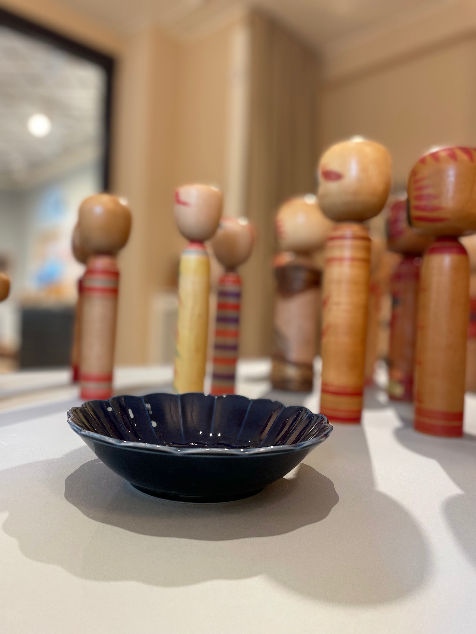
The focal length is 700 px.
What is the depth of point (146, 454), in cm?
34.2
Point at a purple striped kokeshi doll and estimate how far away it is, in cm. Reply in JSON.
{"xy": [228, 298], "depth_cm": 64.9}
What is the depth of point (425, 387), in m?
0.525
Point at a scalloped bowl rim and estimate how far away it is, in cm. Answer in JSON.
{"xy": [205, 449], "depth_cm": 33.8}
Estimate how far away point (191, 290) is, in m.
0.545
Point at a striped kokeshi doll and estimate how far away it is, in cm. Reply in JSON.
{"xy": [100, 291], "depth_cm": 57.9}
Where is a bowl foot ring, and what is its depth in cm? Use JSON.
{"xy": [196, 498], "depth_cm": 36.7}
